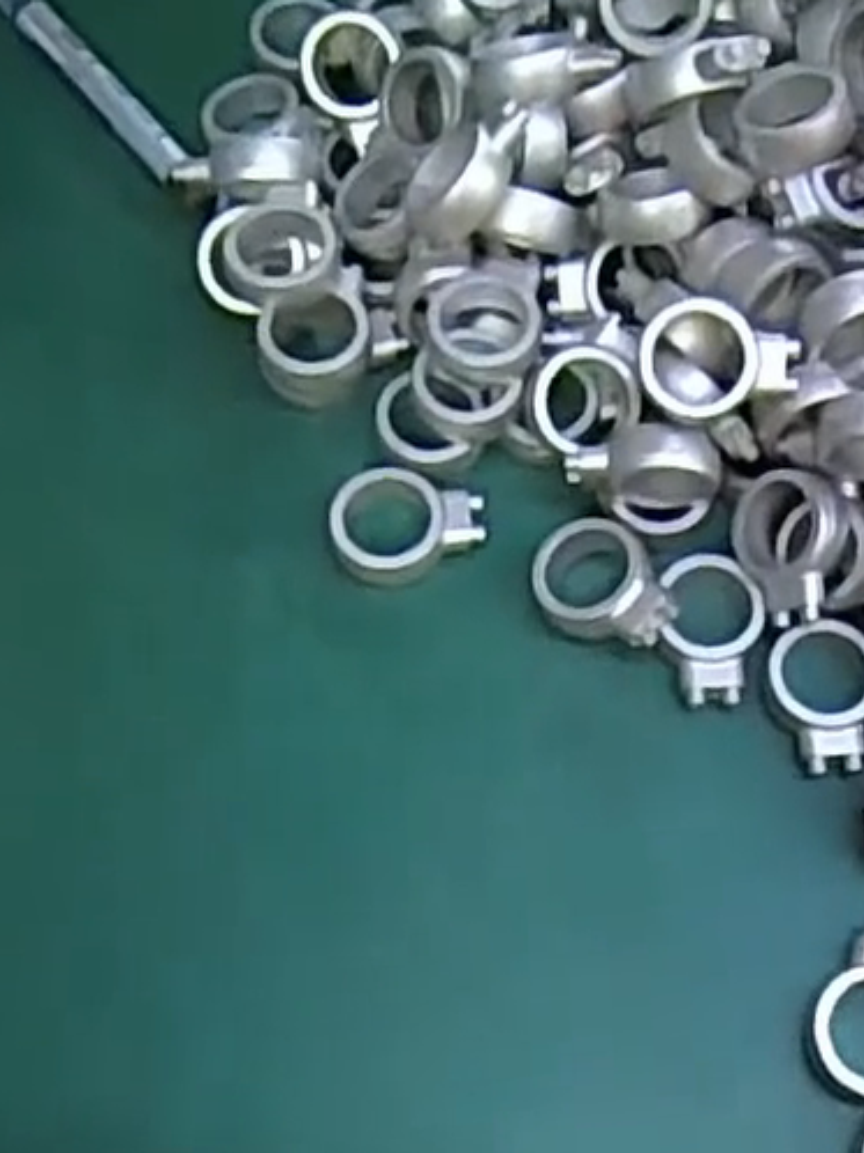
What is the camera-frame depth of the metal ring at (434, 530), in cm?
34.2
